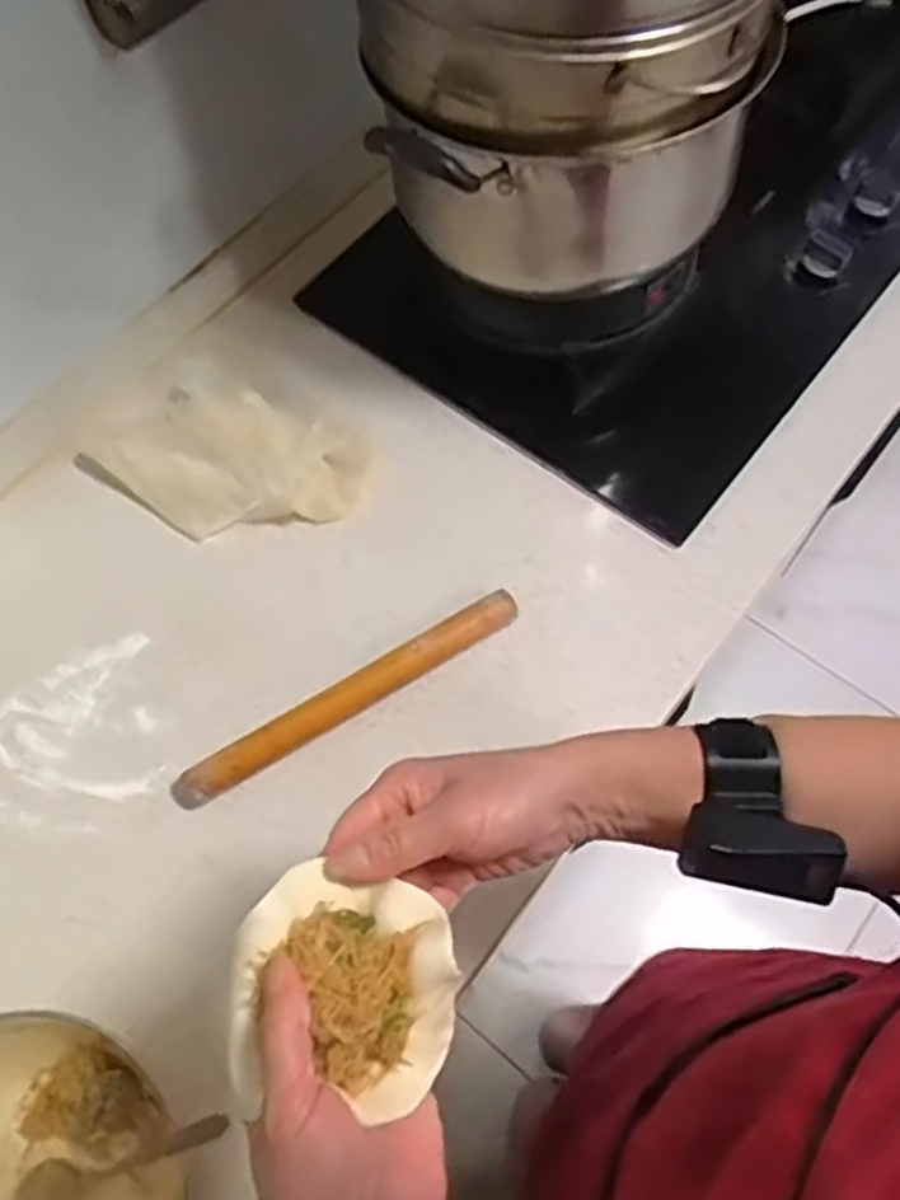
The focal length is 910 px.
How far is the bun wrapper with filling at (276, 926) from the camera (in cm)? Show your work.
Edges: (367, 886), (367, 1127)
Actual size ≈ 10.4 cm
Size in pixels = 1127 - 886 = 241 px
Distance from the camera = focal length · actual size / size in pixels = 910 · 10.4 / 241 = 39.3 cm
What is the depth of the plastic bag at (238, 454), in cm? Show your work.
Edges: (117, 428), (344, 516)
Actual size ≈ 21.0 cm
Size in pixels = √((344 - 117)² + (516 - 428)²) = 243 px
Distance from the camera = focal length · actual size / size in pixels = 910 · 21.0 / 243 = 78.6 cm
